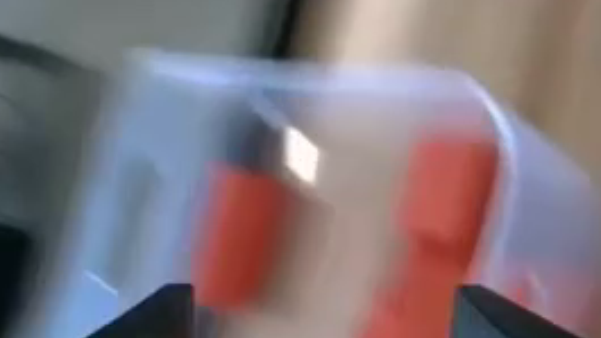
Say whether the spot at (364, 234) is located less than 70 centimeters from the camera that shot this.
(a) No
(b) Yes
b
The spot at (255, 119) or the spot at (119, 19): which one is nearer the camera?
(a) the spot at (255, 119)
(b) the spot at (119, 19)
a
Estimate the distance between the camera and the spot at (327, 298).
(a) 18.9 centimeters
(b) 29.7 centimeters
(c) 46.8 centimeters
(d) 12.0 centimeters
b
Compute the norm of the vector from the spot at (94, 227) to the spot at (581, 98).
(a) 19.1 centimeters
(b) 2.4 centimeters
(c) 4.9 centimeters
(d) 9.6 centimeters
a
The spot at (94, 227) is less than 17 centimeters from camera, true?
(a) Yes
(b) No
b
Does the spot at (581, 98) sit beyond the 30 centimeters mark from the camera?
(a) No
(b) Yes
a
